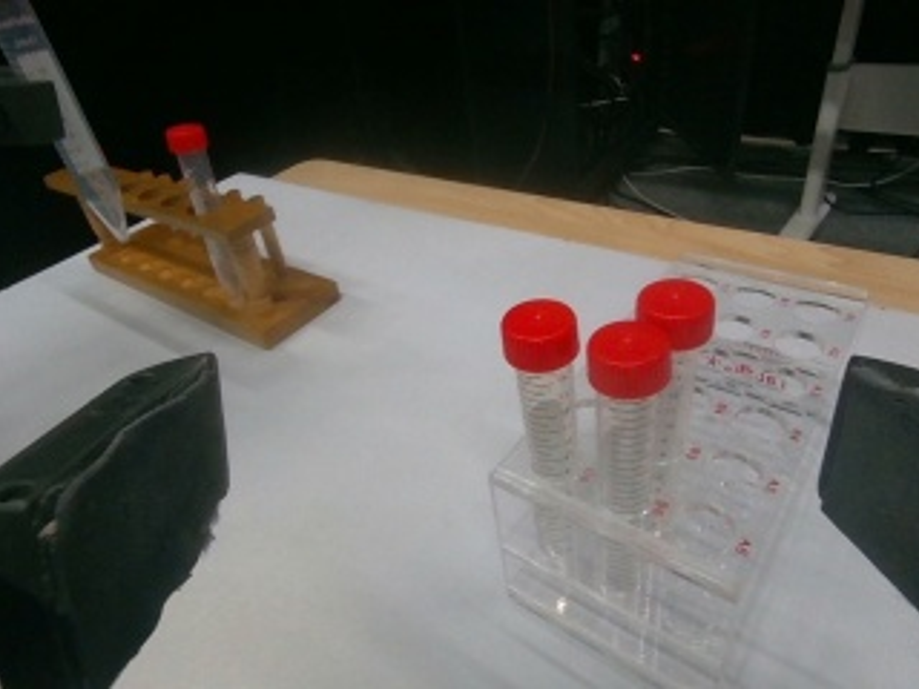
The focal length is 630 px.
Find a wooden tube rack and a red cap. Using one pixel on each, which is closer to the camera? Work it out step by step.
Wooden tube rack: pixel (156, 262), depth ≈ 49.4 cm
Red cap: pixel (538, 322), depth ≈ 16.8 cm
Comparison: 16.8 < 49.4
Closer to the camera: red cap
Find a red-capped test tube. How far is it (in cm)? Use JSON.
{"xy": [676, 305], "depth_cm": 16.6}
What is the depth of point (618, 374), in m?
0.152
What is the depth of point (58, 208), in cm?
104.8
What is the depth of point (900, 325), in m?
0.338
